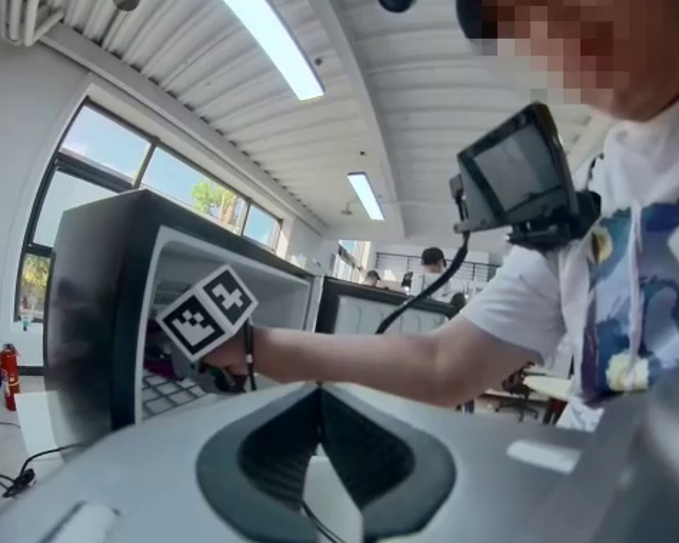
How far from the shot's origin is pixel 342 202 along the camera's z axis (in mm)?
3534

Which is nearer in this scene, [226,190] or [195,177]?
[195,177]

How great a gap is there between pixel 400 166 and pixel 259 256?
251.4cm

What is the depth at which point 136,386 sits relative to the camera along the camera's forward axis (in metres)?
0.103

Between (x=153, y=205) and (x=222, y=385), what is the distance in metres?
0.225

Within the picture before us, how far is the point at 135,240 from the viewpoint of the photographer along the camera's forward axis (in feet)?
0.343

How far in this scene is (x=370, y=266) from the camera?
4.181 m

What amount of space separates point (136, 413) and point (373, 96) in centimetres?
196.9

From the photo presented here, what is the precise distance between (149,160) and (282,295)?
2516mm

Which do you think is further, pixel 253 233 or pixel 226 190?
pixel 253 233

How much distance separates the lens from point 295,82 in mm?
1077

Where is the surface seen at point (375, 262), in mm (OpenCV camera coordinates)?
(698, -183, 4197)

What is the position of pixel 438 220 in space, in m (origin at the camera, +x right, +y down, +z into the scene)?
(1.649, -0.848, 3.454)

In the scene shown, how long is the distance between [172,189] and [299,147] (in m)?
1.578

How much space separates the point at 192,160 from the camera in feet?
7.067

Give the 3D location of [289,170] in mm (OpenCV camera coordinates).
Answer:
(-670, -1407, 2788)

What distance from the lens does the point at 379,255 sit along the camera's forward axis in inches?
165.72

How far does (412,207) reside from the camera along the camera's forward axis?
324.2 cm

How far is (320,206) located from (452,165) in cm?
231.6

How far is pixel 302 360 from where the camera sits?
23.1 cm

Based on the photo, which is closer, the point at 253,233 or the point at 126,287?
the point at 126,287

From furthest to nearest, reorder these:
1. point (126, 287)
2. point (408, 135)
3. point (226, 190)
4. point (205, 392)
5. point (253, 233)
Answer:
point (253, 233), point (226, 190), point (408, 135), point (205, 392), point (126, 287)

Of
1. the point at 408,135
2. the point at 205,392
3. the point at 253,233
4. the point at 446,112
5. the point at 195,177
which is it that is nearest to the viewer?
the point at 205,392
